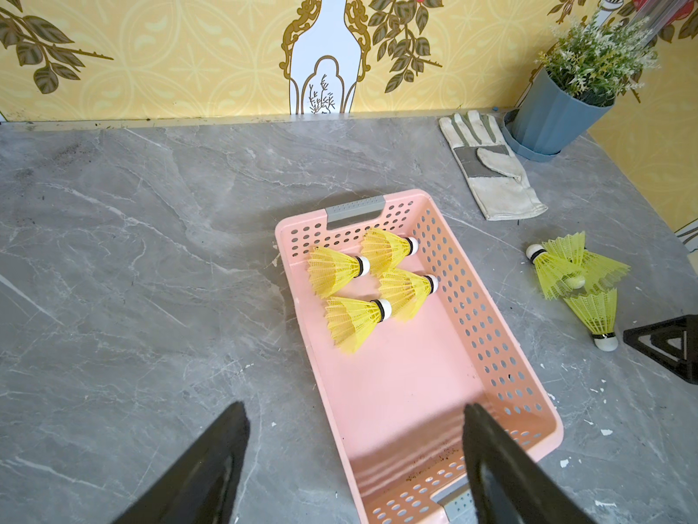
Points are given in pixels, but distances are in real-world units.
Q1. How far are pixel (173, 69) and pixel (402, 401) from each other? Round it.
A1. around 55 centimeters

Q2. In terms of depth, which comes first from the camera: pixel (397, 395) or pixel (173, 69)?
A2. pixel (397, 395)

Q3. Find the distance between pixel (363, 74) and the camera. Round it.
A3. around 53 centimeters

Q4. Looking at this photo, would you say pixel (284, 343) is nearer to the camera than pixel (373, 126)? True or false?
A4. true

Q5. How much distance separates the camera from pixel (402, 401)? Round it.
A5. around 35 centimeters

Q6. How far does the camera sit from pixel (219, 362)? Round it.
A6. around 33 centimeters

